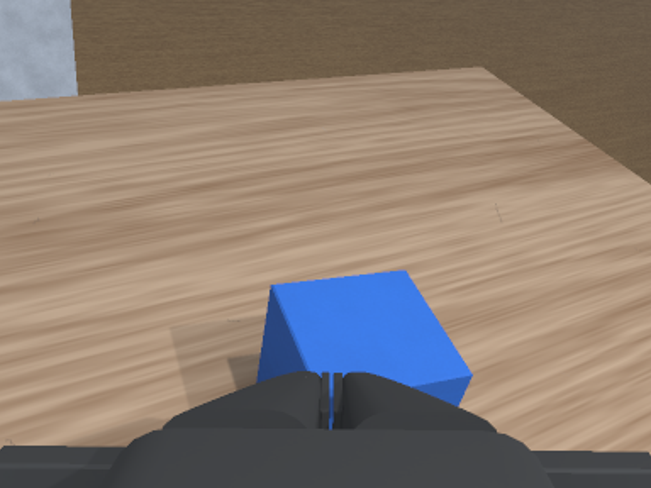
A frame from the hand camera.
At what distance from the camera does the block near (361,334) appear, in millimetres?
approx. 167 mm
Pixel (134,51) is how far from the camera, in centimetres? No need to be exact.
approx. 236 cm
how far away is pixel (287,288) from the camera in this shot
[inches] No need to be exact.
approx. 7 in
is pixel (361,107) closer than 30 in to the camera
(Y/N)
Y
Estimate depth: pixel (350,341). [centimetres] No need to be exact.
approx. 16 cm
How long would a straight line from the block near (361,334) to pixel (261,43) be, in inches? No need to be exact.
approx. 102 in
